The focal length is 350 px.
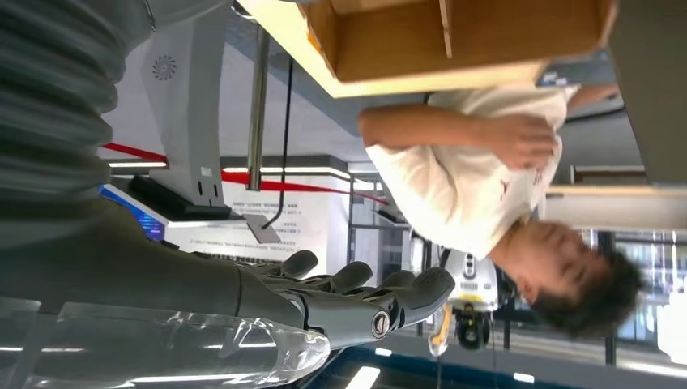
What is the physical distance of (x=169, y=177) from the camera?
120.3 centimetres

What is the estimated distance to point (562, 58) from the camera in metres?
0.237

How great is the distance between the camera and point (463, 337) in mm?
1927

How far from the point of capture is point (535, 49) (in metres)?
0.241

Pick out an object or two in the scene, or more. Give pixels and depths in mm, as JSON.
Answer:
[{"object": "box", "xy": [470, 33], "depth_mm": 260}]

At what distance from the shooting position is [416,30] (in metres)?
0.278

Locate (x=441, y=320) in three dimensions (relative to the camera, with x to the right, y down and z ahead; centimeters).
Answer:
(53.2, 65.6, 187.8)

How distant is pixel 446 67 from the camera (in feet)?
0.867

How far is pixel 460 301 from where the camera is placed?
186.2cm

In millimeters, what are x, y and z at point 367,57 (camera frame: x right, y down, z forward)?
(21, -119, 291)

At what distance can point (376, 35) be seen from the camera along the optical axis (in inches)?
11.43
